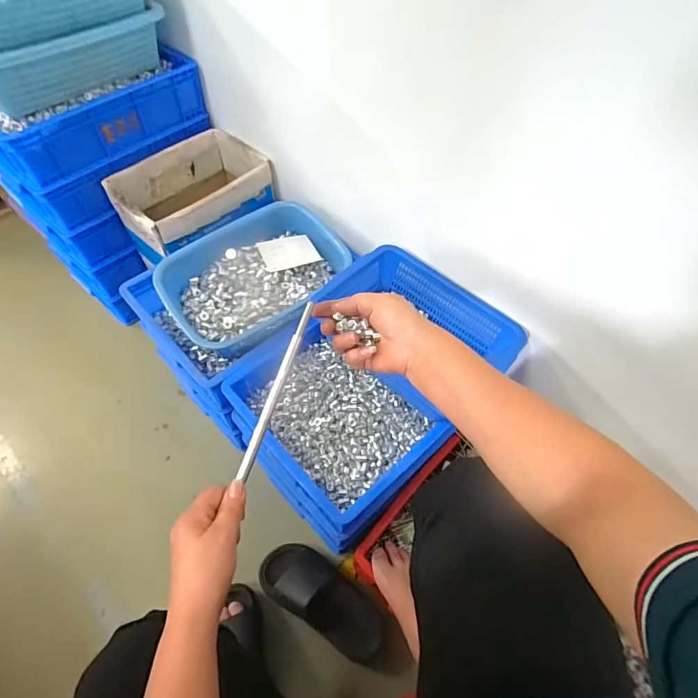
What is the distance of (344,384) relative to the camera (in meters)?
0.76

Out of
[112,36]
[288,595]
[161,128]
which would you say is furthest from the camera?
[161,128]

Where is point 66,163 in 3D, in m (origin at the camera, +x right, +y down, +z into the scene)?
(-0.555, -0.365, 0.828)

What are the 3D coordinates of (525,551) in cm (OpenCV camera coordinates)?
(15.0, 17.2, 35.8)

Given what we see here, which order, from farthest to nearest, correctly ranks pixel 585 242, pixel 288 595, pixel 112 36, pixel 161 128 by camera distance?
pixel 161 128
pixel 112 36
pixel 288 595
pixel 585 242

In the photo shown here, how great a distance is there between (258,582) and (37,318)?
102.0 cm

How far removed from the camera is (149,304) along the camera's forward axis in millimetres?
858

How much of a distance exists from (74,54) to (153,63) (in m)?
0.15

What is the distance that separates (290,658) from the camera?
738 millimetres

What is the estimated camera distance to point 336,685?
71.4 cm

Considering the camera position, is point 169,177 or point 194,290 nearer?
point 194,290

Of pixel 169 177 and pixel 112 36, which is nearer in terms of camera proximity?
pixel 112 36

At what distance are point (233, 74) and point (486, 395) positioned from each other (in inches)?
34.44

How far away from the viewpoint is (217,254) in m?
0.87

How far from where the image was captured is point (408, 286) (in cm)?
80.9

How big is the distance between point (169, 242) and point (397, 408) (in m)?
0.55

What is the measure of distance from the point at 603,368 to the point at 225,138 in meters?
0.91

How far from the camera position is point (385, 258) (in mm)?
795

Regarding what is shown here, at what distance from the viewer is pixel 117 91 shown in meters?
0.83

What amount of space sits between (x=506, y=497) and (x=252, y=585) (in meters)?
0.58

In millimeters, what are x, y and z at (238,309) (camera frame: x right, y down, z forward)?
(-216, -77, 822)

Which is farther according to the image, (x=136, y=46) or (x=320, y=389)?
(x=136, y=46)

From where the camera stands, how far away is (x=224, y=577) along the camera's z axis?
366mm
